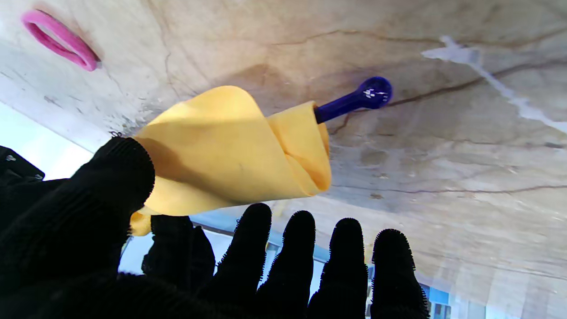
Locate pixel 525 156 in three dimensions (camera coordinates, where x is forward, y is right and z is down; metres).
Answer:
(0.089, 0.086, -0.001)

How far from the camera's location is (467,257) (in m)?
0.201

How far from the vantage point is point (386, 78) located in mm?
85

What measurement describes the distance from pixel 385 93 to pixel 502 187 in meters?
0.075

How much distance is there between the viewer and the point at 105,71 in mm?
170

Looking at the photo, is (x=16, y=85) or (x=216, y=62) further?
(x=16, y=85)

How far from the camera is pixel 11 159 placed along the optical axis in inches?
5.94

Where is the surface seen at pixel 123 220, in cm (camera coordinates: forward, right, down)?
(6.4, -4.3, 1.6)

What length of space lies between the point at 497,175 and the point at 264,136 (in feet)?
0.318

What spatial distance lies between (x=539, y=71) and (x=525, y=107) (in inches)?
0.53

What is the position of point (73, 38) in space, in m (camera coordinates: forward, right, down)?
(0.141, -0.123, -0.071)

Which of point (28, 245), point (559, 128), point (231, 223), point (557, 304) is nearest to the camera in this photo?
point (28, 245)

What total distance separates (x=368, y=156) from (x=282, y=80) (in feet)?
0.199

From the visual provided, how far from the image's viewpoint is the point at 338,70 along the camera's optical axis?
0.090 m

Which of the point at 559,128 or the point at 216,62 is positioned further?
the point at 216,62

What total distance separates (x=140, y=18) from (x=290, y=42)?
7.2 centimetres

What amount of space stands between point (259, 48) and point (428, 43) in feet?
0.186

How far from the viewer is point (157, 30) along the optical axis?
0.361 ft

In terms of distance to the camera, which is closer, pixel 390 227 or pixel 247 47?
pixel 247 47

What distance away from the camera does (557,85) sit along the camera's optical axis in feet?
0.215

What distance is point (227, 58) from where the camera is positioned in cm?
10.9

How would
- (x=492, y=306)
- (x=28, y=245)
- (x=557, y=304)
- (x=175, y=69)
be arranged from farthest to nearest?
(x=492, y=306)
(x=557, y=304)
(x=175, y=69)
(x=28, y=245)

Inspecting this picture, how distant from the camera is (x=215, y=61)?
113 mm
